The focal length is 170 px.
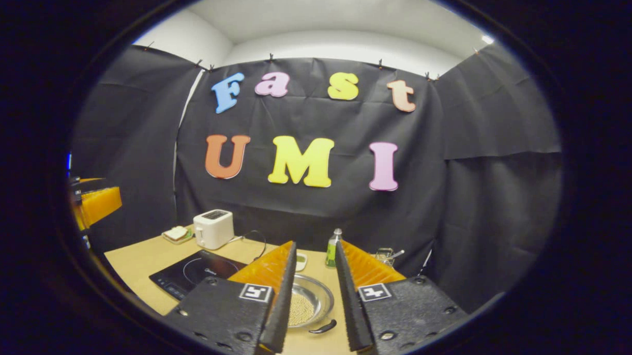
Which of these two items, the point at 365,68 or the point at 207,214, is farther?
the point at 365,68

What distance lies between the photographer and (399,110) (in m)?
0.841

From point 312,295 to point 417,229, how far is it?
2.430ft

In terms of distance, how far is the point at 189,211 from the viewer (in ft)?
3.003

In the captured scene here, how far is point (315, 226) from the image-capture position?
903 mm

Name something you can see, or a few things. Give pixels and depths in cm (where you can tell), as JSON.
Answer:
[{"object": "wooden table", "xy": [137, 262]}, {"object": "sandwich", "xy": [177, 233], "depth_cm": 58.6}, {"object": "white toaster", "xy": [213, 228], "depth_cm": 60.8}, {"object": "black induction cooktop", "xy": [194, 272], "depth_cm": 34.9}, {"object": "green bottle", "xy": [332, 249]}, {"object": "shallow steel pot", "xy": [307, 303], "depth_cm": 37.7}]

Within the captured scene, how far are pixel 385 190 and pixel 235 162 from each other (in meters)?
0.901

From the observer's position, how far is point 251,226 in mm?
933

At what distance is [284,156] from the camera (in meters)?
0.915

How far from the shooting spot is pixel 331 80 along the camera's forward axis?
885 millimetres

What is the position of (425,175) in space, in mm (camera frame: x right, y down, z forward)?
(643, -11, 822)

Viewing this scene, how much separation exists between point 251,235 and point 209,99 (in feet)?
3.662

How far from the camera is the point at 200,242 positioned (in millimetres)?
565

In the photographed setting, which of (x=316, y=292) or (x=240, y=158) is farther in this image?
(x=240, y=158)

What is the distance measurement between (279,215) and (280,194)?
0.465 feet

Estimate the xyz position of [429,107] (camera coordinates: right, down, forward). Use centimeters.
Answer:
(74.7, -52.8, 81.6)

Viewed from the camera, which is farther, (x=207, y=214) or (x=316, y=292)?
(x=207, y=214)

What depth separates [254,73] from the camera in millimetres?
913
